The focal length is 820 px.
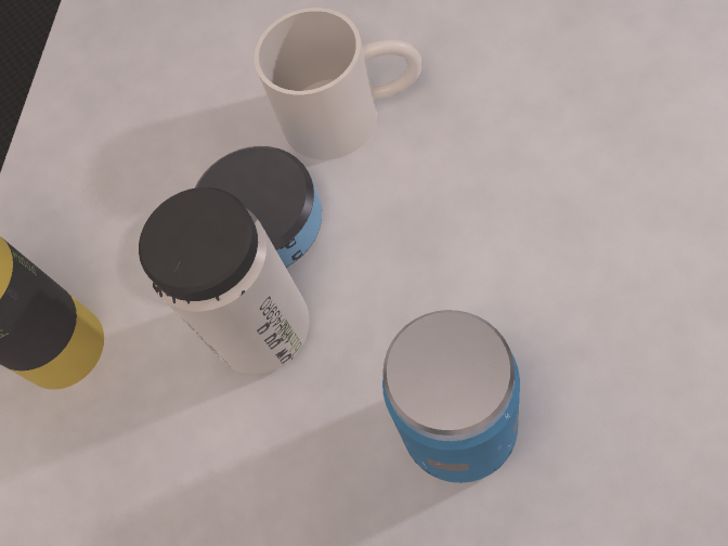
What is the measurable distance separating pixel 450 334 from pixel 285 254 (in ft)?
0.555

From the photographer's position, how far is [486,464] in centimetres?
44.2

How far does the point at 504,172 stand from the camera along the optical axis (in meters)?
0.558

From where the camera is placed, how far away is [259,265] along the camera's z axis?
1.403 ft

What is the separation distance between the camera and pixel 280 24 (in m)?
0.547

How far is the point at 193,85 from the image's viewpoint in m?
0.633

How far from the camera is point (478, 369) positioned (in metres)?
0.390

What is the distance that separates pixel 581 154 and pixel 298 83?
0.208m

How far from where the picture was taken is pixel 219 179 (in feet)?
1.804

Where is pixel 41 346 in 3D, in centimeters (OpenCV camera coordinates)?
(-19.3, 4.4, 49.0)

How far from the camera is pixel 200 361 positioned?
1.754ft

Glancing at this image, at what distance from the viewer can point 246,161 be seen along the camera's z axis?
1.812 ft

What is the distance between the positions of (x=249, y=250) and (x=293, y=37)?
21.1 centimetres

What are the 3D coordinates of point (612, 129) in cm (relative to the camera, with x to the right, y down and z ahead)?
(16.8, -9.7, 55.9)

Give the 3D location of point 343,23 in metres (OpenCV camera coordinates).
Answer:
(-0.013, -0.164, 0.541)

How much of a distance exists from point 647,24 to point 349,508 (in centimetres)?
39.5
